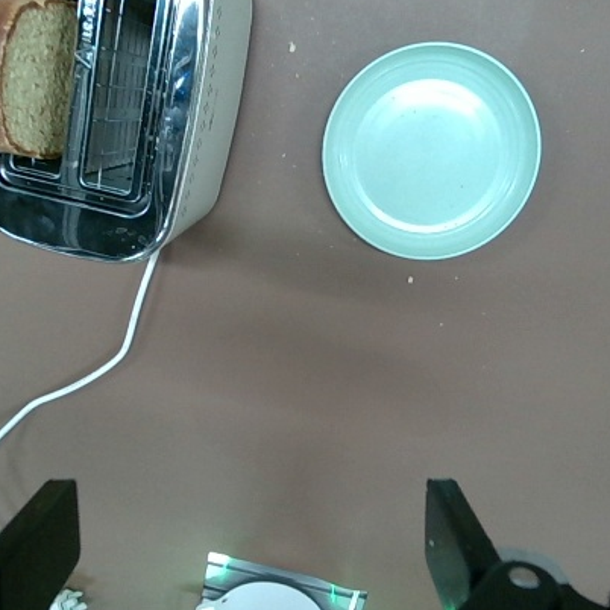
<question>After giving the photo a quarter turn to the left, is the gripper above or below the toaster?
A. above B. below</question>
<answer>A</answer>
<question>Compared with panning right, does panning the camera left carry more or less chance of the toaster blocking the middle of the view?
A. less B. more</question>
<answer>B</answer>
